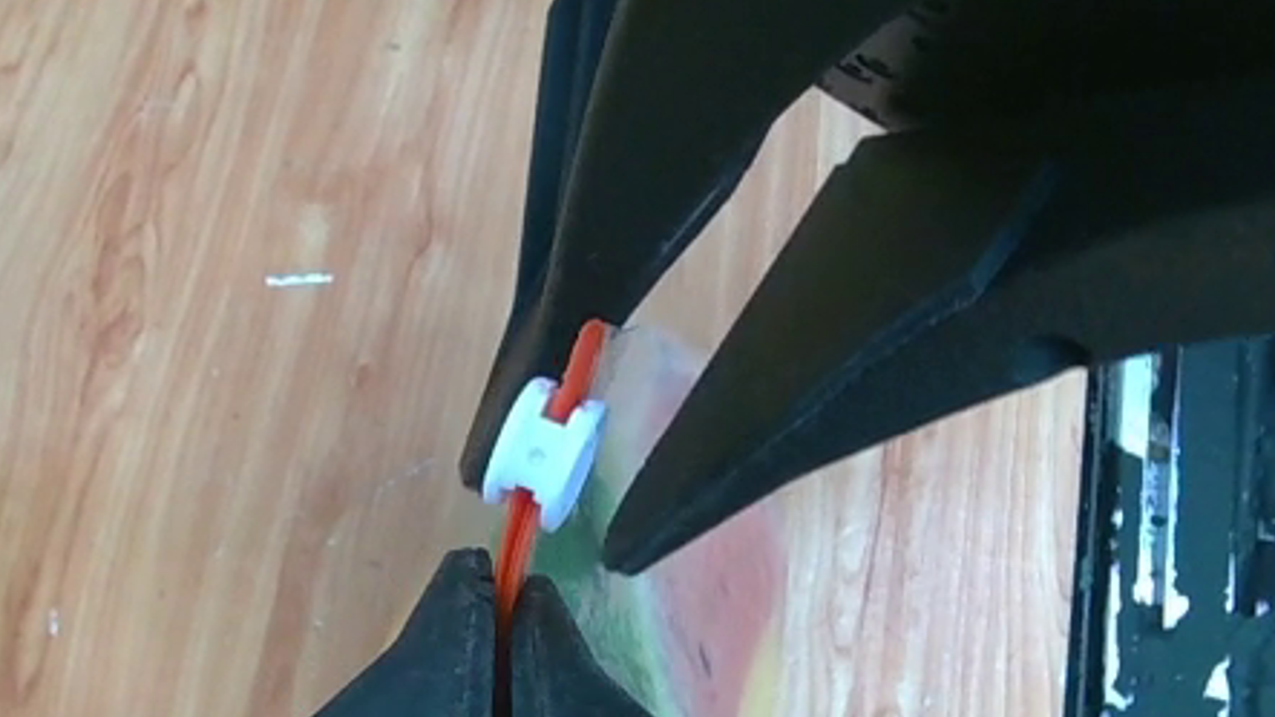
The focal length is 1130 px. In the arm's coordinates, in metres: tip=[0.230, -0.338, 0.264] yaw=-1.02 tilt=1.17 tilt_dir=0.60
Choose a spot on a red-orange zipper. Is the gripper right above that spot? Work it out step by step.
Red-orange zipper: at (577, 364)
Going straight down, the gripper lands at: (586, 712)
Gap right in the image ≈ 0.011 m
Gap up in the image ≈ 0.023 m
Image right, in the arm's axes = (cos(yaw), sin(yaw)) = (cos(-1.02), sin(-1.02)) = (0.523, -0.852)
Image up, in the arm's axes = (-sin(yaw), cos(yaw)) = (0.852, 0.523)
Move = gap right · image right + gap up · image up = 0.011 · (0.523, -0.852) + 0.023 · (0.852, 0.523) = (0.025, 0.003) m
New position = tip + move = (0.230, -0.338) + (0.025, 0.003) = (0.255, -0.335) m
Length of the move = √(0.025² + 0.003²) = 0.025 m
Lined up (within 0.02 m)? 0.025 ≥ 0.02, so no
